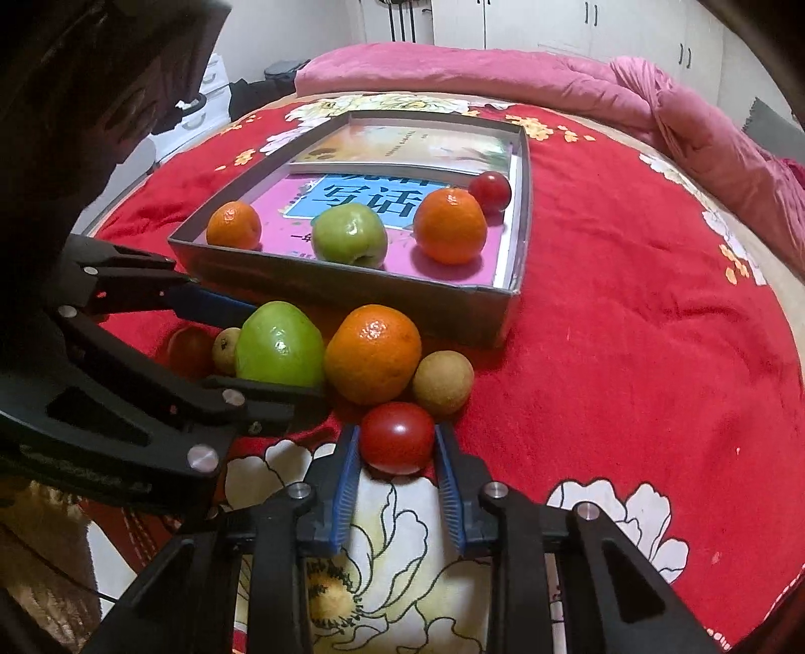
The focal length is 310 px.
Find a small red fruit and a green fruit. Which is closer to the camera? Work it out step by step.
Small red fruit: pixel (395, 443), depth ≈ 10.5 cm
Green fruit: pixel (350, 235), depth ≈ 13.5 cm
Compare the depths: 10.5 < 13.5
Closer to the camera: small red fruit
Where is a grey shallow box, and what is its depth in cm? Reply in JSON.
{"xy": [465, 314], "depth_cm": 12.8}
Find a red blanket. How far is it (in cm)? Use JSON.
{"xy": [644, 387], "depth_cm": 11.5}
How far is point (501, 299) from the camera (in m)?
0.12
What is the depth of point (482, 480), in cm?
8.4
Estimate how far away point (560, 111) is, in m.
0.45
